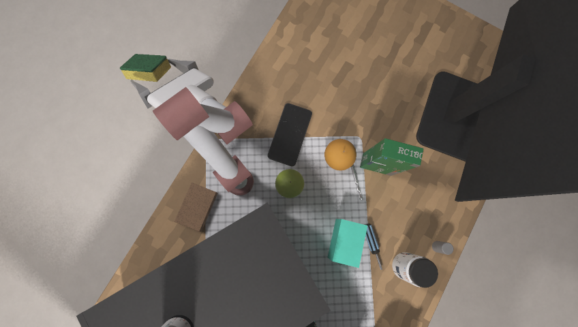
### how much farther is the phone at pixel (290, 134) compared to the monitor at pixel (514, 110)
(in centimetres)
about 22.3 cm

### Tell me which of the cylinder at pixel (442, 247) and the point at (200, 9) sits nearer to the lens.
the cylinder at pixel (442, 247)

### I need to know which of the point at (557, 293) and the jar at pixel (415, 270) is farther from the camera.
the point at (557, 293)

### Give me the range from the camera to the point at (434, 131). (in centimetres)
about 88.1 cm

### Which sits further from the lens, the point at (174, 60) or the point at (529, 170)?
the point at (174, 60)

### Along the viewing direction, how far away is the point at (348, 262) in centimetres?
about 75.8 cm

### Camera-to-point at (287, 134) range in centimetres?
about 86.2 cm

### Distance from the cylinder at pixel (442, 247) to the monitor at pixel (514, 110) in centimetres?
about 34.6 cm

